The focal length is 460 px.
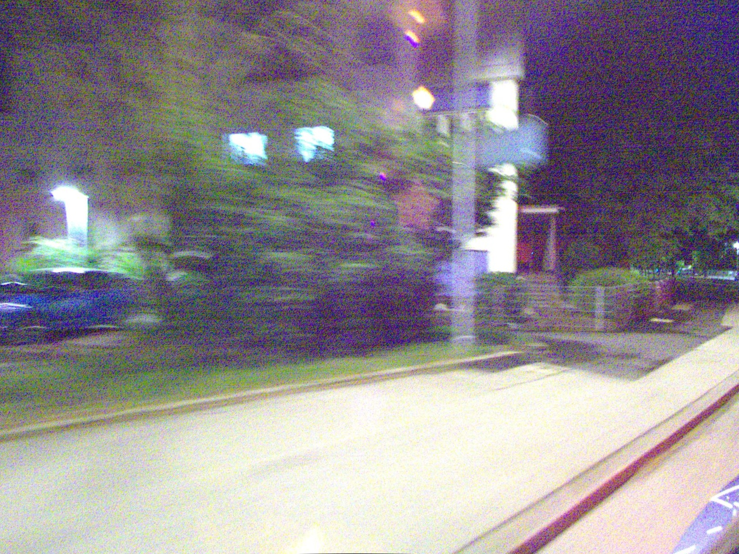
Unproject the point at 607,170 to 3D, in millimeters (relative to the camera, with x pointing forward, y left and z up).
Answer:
(21169, -10837, 4708)

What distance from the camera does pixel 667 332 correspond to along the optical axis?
10926 millimetres

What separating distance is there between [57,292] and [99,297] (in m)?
1.12

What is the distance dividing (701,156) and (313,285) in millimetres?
21655

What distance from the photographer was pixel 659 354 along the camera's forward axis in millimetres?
7995

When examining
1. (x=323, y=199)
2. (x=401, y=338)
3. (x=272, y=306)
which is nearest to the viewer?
(x=272, y=306)

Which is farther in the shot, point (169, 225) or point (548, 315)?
point (548, 315)

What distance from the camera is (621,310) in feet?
43.5

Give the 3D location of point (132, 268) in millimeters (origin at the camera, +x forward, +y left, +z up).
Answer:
(7529, 3946, 127)

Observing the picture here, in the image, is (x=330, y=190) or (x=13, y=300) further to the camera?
(x=13, y=300)

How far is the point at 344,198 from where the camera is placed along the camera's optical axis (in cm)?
650

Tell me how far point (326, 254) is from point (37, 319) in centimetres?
683

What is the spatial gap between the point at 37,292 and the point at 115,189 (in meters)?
3.73

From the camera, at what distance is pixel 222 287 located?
7.26 metres

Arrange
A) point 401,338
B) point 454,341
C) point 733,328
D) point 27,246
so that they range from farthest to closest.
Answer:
point 27,246 > point 733,328 > point 401,338 > point 454,341

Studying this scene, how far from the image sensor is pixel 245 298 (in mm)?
6186

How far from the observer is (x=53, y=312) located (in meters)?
9.59

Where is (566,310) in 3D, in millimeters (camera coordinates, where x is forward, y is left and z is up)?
(14956, -6325, -1039)

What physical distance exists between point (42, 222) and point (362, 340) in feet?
65.3

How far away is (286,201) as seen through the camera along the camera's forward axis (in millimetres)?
7657

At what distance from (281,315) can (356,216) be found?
1892 mm

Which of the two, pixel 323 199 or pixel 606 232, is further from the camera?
pixel 606 232

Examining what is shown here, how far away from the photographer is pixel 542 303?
1811 centimetres
